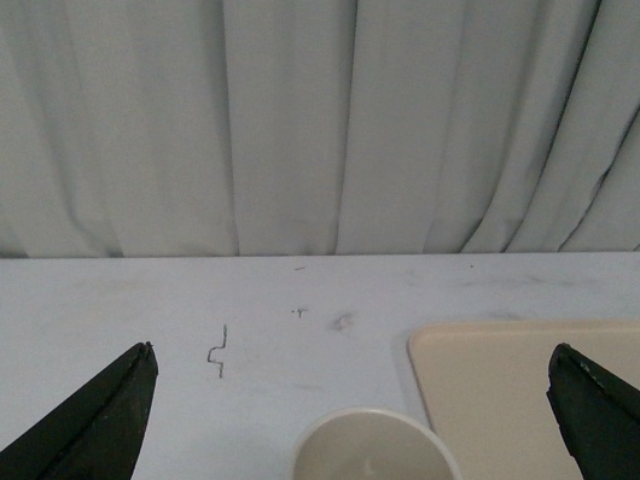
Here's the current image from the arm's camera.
**i need the depth for the mug
(Unit: inches) Leave out the unit.**
12.9

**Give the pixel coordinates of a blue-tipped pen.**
Not in the image.

